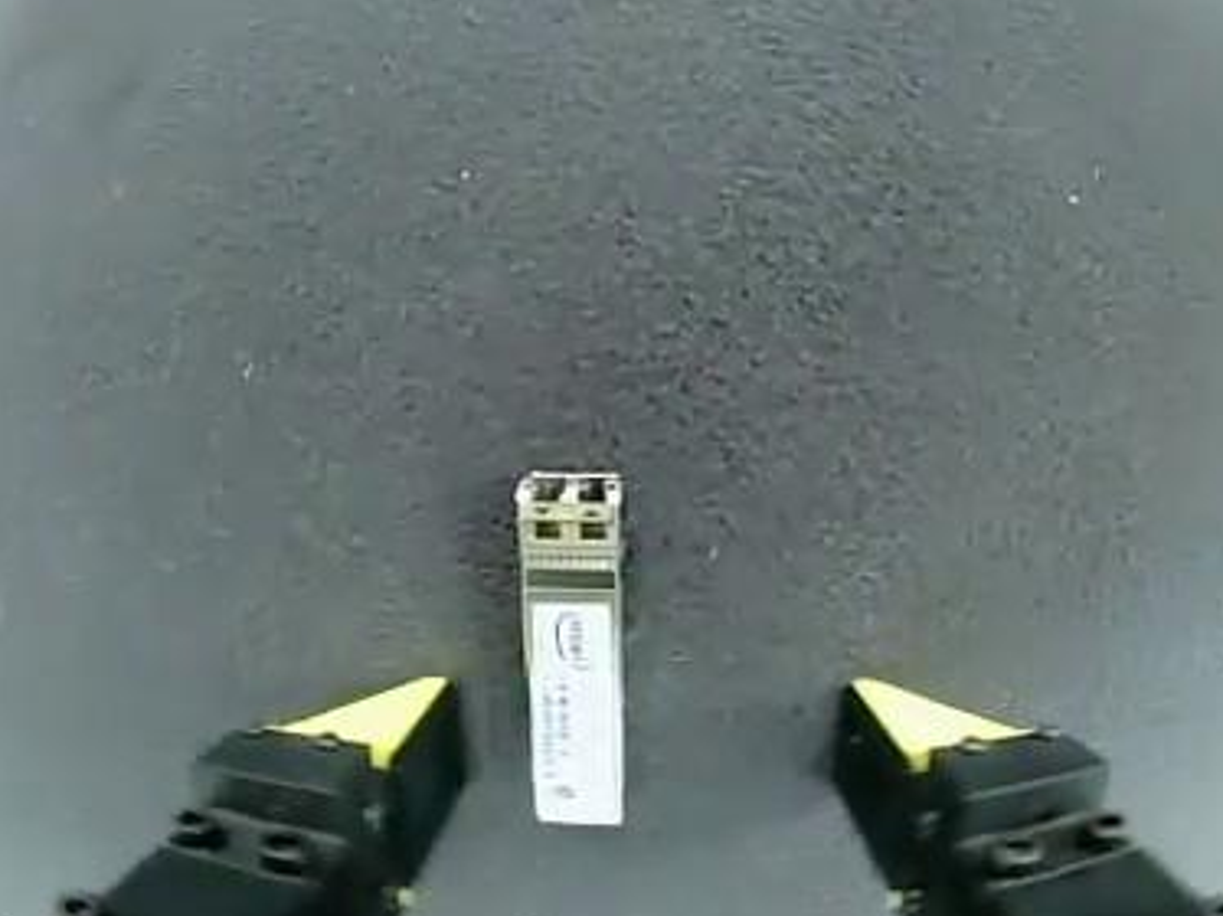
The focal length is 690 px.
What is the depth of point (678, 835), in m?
0.099
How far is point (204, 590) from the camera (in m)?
0.099
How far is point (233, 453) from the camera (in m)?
0.098
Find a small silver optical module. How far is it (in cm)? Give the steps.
Location: (567, 511)
Endpoints: (524, 647), (619, 647)
Size in pixels = 619 - 524 = 95 px
Actual size ≈ 1.3 cm
Depth = focal length × actual size / size in pixels = 690 × 1.3 / 95 = 9.4 cm
